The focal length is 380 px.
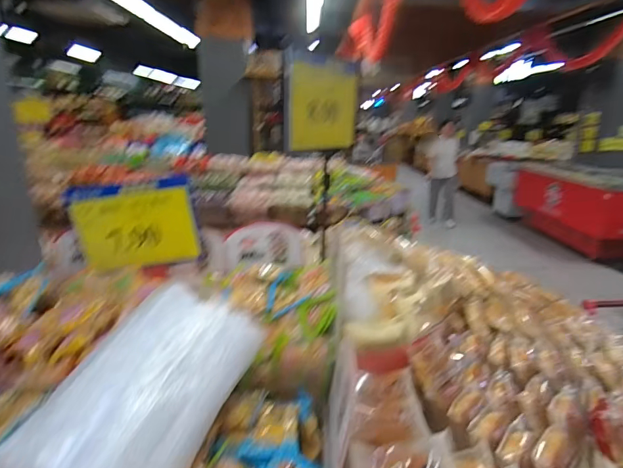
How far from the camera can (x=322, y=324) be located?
2.546ft

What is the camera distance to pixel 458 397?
2.438 feet

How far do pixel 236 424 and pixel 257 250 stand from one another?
45.7 cm

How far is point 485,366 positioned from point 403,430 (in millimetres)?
341

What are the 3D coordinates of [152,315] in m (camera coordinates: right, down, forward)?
(-0.243, 0.127, 0.621)

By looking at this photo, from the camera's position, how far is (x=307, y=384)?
75.9cm

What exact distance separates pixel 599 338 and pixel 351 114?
0.927 metres

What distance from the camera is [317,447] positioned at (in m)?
0.667

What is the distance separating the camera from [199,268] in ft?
3.306

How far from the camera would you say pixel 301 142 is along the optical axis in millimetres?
860

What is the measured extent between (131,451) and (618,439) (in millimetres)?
819

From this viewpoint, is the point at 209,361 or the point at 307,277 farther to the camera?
the point at 307,277

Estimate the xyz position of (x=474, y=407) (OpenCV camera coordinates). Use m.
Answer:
(0.312, 0.331, 0.706)

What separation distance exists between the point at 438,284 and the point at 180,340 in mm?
556

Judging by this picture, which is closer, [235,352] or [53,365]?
[235,352]

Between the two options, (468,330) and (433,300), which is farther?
(468,330)

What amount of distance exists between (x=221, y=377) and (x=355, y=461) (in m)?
0.234

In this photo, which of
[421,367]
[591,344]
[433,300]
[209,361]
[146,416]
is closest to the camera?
[146,416]

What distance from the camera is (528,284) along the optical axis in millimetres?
1427

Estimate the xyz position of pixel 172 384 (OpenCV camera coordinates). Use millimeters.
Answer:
(-187, 206, 544)

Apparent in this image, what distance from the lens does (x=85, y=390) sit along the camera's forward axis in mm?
531

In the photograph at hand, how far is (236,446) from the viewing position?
1.985 feet

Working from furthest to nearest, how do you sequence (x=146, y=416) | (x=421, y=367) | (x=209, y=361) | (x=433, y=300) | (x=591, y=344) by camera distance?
(x=591, y=344) > (x=433, y=300) > (x=421, y=367) > (x=209, y=361) > (x=146, y=416)
